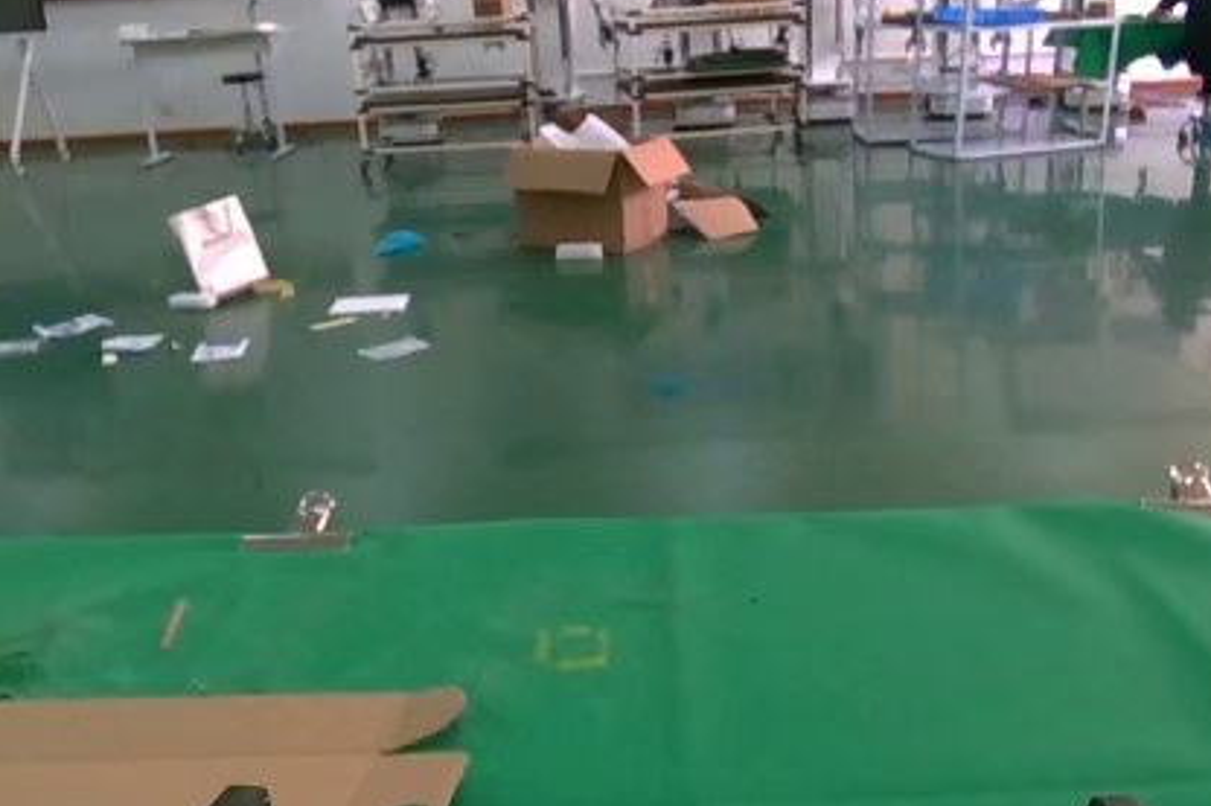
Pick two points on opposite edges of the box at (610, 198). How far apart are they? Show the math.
Physical size ≈ 58.4 cm
Endpoints: (517, 202), (669, 196)
Size in pixels = √((669 - 517)² + (202 - 196)²) = 152 px
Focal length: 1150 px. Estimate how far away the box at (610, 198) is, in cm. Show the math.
Depth = focal length · physical size / size in pixels = 1150 · 58.4 / 152 = 441.8 cm
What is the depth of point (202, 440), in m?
3.01
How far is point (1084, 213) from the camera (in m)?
5.24
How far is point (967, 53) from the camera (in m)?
6.29
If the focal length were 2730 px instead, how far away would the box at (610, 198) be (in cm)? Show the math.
Depth = focal length · physical size / size in pixels = 2730 · 58.4 / 152 = 1048.9 cm
